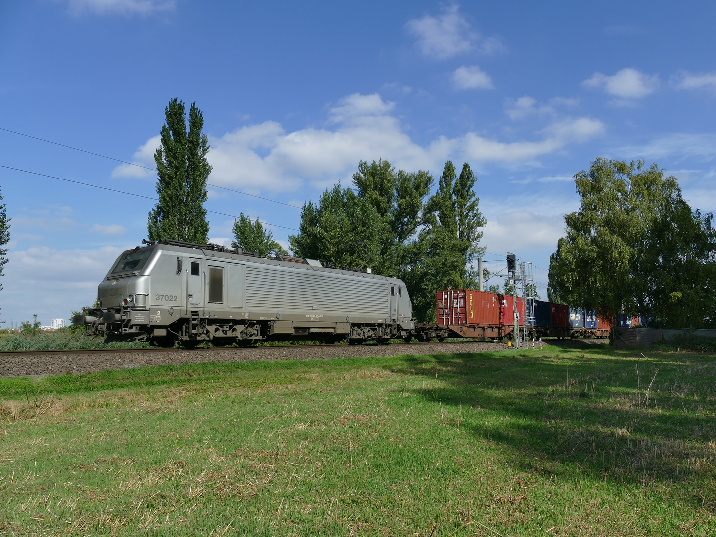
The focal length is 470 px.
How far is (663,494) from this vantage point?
161 inches

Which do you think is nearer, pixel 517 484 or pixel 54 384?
pixel 517 484

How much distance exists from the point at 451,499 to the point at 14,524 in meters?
3.56

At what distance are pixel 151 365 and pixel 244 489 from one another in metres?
11.3

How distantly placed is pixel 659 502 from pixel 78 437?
6.97 metres

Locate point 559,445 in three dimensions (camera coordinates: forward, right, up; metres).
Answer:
(5.72, 2.48, -2.18)

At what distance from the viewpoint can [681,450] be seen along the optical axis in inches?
213

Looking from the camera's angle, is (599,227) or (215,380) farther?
(599,227)

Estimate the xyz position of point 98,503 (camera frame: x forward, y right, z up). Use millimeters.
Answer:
(4167, -2267, -2058)

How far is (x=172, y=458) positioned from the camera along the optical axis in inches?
208

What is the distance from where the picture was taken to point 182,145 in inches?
1295

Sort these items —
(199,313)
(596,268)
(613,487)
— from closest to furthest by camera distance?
1. (613,487)
2. (199,313)
3. (596,268)

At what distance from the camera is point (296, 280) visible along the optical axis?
22053 mm

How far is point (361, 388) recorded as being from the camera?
11.2m

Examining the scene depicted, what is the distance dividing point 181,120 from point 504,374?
28591 millimetres

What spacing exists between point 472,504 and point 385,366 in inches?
521

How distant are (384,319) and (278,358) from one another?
1102 centimetres

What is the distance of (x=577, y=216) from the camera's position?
36705mm

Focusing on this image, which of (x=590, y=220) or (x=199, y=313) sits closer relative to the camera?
(x=199, y=313)

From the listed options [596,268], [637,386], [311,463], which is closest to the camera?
[311,463]

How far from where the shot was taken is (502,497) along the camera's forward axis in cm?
410

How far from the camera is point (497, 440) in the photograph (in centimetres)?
595

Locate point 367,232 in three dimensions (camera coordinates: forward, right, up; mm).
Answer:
(43554, 913, 3331)
